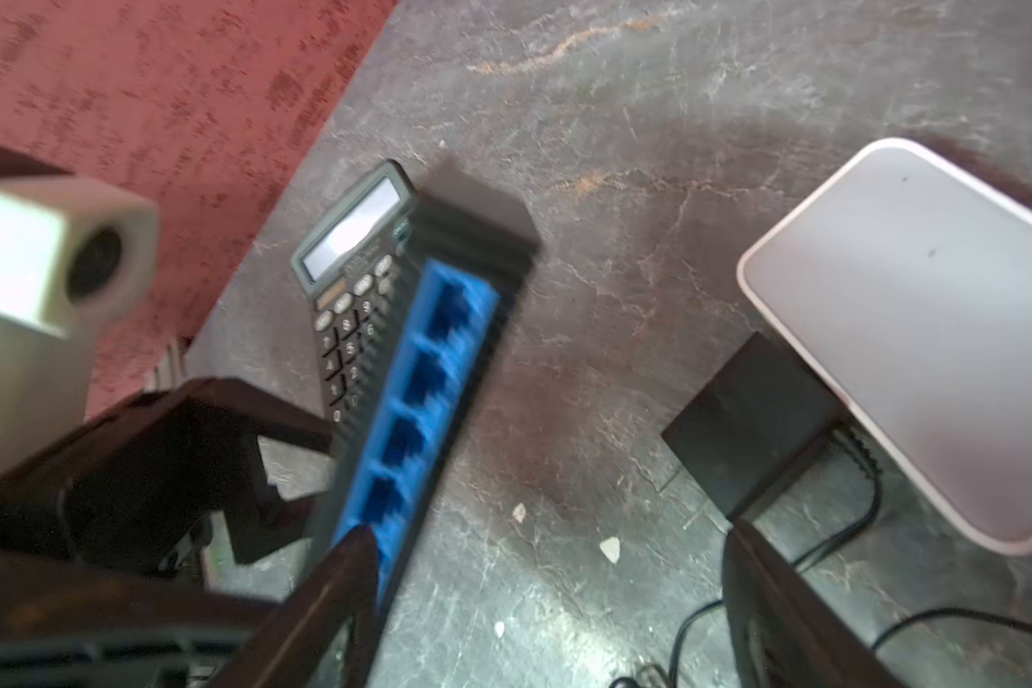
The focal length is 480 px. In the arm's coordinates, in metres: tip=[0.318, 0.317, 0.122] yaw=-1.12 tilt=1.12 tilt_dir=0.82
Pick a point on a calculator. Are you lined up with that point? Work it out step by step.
Calculator: pixel (344, 260)
Spot straight below the gripper: (721, 561)
Error right in the image ≈ -0.217 m
Error up in the image ≈ 0.178 m
Image right, in the arm's axes = (cos(yaw), sin(yaw)) = (cos(-1.12), sin(-1.12)) = (0.436, -0.900)
Image up, in the arm's axes = (-sin(yaw), cos(yaw)) = (0.900, 0.436)
Move = error right × image right + error up × image up = -0.217 × (0.436, -0.900) + 0.178 × (0.900, 0.436) = (0.066, 0.273) m
Goal = tip + move = (0.318, 0.317) + (0.066, 0.273) = (0.384, 0.590) m
Length of the move = √(0.066² + 0.273²) = 0.281 m
Lined up (within 0.02 m)? 0.281 ≥ 0.02, so no
